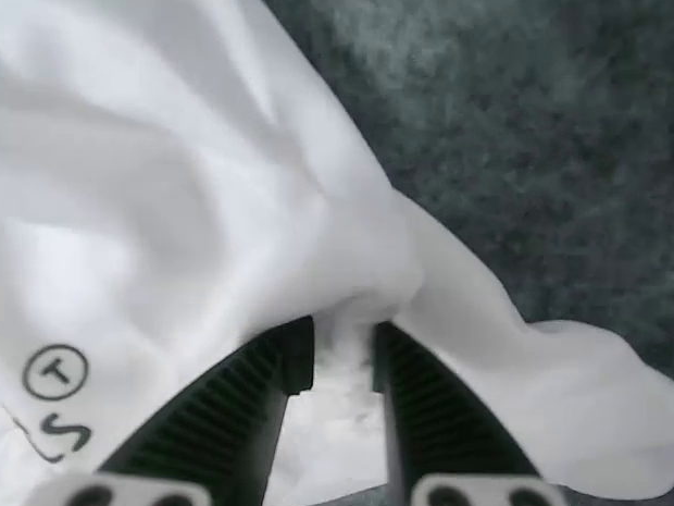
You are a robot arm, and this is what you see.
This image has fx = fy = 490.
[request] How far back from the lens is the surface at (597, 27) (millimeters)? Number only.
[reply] 100
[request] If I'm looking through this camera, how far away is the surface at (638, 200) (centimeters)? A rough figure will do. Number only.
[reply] 11
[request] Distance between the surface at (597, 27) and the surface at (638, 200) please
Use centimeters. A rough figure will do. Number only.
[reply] 4
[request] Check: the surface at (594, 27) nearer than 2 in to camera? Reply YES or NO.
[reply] NO
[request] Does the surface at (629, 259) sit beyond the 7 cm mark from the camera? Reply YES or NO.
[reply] YES
